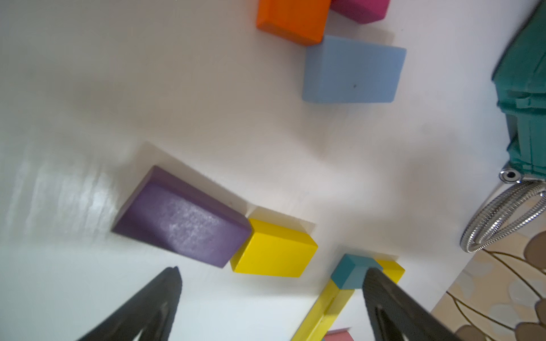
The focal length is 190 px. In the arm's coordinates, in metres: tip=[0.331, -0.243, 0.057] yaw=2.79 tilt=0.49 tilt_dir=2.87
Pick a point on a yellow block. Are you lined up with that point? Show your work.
Yellow block: at (277, 251)
Spot straight below the gripper: (253, 243)
Error right in the image ≈ 0.017 m
Error up in the image ≈ -0.013 m
Image right, in the arm's axes = (cos(yaw), sin(yaw)) = (cos(2.79), sin(2.79)) = (-0.939, 0.344)
Image up, in the arm's axes = (-sin(yaw), cos(yaw)) = (-0.344, -0.939)
Move = error right × image right + error up × image up = 0.017 × (-0.939, 0.344) + (-0.013) × (-0.344, -0.939) = (-0.011, 0.018) m
New position = tip + move = (0.331, -0.243) + (-0.011, 0.018) = (0.320, -0.225) m
Length of the move = √((-0.011)² + 0.018²) = 0.021 m
Lined up (within 0.02 m)? 0.021 ≥ 0.02, so no
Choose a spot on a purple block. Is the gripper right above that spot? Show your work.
Purple block: at (169, 216)
Spot straight below the gripper: (253, 243)
Error right in the image ≈ -0.039 m
Error up in the image ≈ 0.030 m
Image right, in the arm's axes = (cos(yaw), sin(yaw)) = (cos(2.79), sin(2.79)) = (-0.939, 0.344)
Image up, in the arm's axes = (-sin(yaw), cos(yaw)) = (-0.344, -0.939)
Move = error right × image right + error up × image up = -0.039 × (-0.939, 0.344) + 0.030 × (-0.344, -0.939) = (0.026, -0.042) m
New position = tip + move = (0.331, -0.243) + (0.026, -0.042) = (0.357, -0.285) m
Length of the move = √(0.026² + (-0.042)²) = 0.049 m
Lined up (within 0.02 m)? 0.049 ≥ 0.02, so no
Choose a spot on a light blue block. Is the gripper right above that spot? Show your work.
Light blue block: at (353, 70)
Spot straight below the gripper: (253, 243)
Error right in the image ≈ 0.061 m
Error up in the image ≈ 0.089 m
Image right, in the arm's axes = (cos(yaw), sin(yaw)) = (cos(2.79), sin(2.79)) = (-0.939, 0.344)
Image up, in the arm's axes = (-sin(yaw), cos(yaw)) = (-0.344, -0.939)
Move = error right × image right + error up × image up = 0.061 × (-0.939, 0.344) + 0.089 × (-0.344, -0.939) = (-0.088, -0.063) m
New position = tip + move = (0.331, -0.243) + (-0.088, -0.063) = (0.243, -0.306) m
Length of the move = √((-0.088)² + (-0.063)²) = 0.108 m
Lined up (within 0.02 m)? 0.108 ≥ 0.02, so no
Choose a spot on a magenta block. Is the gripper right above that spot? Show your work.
Magenta block: at (364, 11)
Spot straight below the gripper: (253, 243)
Error right in the image ≈ 0.065 m
Error up in the image ≈ 0.112 m
Image right, in the arm's axes = (cos(yaw), sin(yaw)) = (cos(2.79), sin(2.79)) = (-0.939, 0.344)
Image up, in the arm's axes = (-sin(yaw), cos(yaw)) = (-0.344, -0.939)
Move = error right × image right + error up × image up = 0.065 × (-0.939, 0.344) + 0.112 × (-0.344, -0.939) = (-0.100, -0.083) m
New position = tip + move = (0.331, -0.243) + (-0.100, -0.083) = (0.231, -0.326) m
Length of the move = √((-0.100)² + (-0.083)²) = 0.130 m
Lined up (within 0.02 m)? 0.130 ≥ 0.02, so no
